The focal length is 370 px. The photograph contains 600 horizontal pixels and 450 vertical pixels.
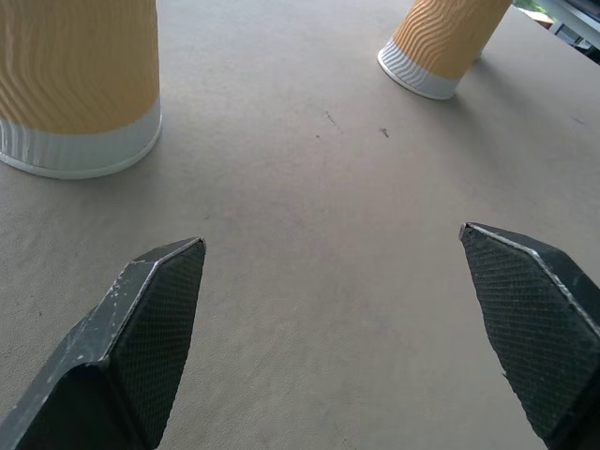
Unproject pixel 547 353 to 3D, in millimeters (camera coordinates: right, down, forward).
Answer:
(45, 23, 66)

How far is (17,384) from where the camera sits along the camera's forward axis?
97 mm

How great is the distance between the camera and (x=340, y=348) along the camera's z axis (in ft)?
0.449

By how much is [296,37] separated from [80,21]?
0.649 feet

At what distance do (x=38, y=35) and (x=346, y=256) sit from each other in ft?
0.432

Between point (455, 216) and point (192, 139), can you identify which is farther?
point (455, 216)

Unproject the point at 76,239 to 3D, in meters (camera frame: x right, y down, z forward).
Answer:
(-0.077, 0.004, 0.126)

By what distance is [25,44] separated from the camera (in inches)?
4.20

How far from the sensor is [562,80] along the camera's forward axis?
1.498 ft

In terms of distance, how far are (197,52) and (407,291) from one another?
180mm

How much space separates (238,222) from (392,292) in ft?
0.238

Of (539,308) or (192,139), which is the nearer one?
(539,308)

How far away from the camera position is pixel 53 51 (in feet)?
0.361

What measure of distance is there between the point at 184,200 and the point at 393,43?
221 millimetres

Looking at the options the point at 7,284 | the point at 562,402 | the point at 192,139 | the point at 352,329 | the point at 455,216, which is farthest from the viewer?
the point at 455,216

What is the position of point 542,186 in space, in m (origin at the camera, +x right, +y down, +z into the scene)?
(0.177, -0.030, 0.267)

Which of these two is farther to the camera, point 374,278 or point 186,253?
point 374,278

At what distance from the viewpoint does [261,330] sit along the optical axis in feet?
0.427

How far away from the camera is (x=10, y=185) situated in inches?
5.12

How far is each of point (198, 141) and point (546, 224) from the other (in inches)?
8.65

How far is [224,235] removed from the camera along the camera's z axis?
148 millimetres

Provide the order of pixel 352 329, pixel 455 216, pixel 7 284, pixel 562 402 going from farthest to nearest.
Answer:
pixel 455 216 > pixel 352 329 > pixel 7 284 > pixel 562 402

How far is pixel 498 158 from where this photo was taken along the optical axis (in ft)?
0.885
